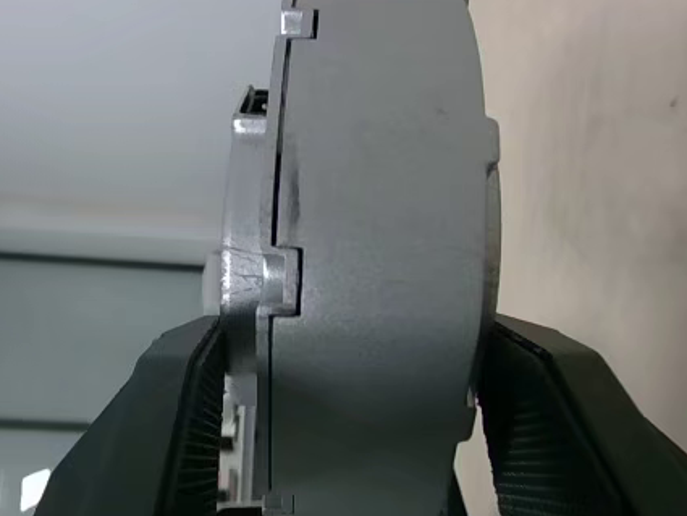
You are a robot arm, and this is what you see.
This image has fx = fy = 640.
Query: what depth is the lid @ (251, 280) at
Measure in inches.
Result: 3.5 in
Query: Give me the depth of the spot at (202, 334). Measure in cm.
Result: 8.8 cm
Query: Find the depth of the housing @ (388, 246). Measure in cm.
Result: 8.6 cm
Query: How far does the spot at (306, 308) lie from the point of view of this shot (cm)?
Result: 8.5 cm
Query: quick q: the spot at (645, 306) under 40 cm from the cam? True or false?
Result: true
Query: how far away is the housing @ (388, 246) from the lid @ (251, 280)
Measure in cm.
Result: 2.0 cm
